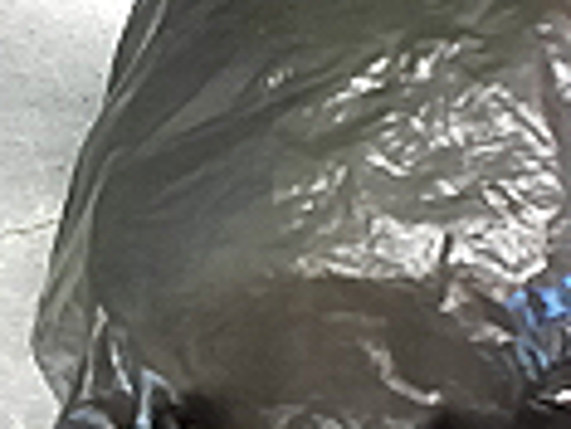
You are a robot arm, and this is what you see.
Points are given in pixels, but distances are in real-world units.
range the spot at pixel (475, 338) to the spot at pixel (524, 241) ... 0.03 meters
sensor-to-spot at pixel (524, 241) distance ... 0.11 meters
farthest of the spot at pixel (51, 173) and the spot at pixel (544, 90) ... The spot at pixel (51, 173)
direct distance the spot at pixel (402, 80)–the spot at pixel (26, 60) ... 0.20 meters
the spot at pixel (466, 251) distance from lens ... 0.11 meters
